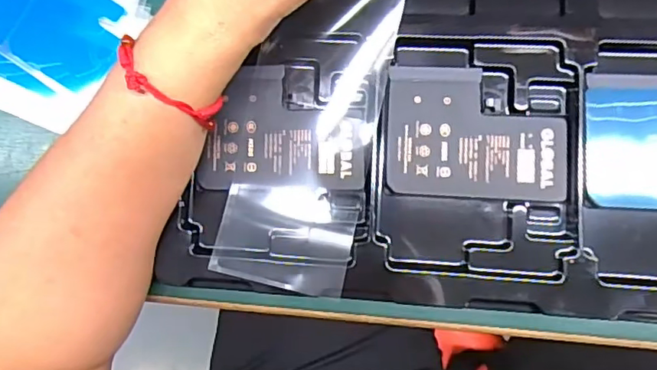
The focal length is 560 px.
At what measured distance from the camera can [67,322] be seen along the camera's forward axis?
0.827ft

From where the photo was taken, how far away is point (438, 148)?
291mm

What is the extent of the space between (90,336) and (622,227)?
0.265 meters

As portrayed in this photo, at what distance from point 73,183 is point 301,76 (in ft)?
0.413

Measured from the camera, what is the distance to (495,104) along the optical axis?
0.292 metres

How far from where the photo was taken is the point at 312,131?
0.293m

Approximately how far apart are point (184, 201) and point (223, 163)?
0.093 ft

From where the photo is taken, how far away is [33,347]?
25.3 centimetres

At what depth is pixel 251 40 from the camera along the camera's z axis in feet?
0.757

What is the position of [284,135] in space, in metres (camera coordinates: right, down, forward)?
(-0.024, -0.026, 0.292)

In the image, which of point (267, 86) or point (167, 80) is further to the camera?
point (267, 86)

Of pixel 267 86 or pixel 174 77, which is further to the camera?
pixel 267 86

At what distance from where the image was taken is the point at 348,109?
29.4 cm

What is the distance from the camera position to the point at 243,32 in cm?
22.3

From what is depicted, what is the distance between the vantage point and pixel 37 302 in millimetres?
247

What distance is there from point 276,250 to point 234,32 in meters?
0.120

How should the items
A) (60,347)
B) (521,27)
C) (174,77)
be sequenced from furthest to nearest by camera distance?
1. (521,27)
2. (60,347)
3. (174,77)

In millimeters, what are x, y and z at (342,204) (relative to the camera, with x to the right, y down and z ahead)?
(7, 10, 290)

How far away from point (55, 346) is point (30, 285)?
0.108 feet

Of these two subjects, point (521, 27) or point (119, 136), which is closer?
point (119, 136)

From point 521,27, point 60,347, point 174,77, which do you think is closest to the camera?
point 174,77

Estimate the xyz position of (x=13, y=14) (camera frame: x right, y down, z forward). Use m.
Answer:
(-0.186, -0.101, 0.306)

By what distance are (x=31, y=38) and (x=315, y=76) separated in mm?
170
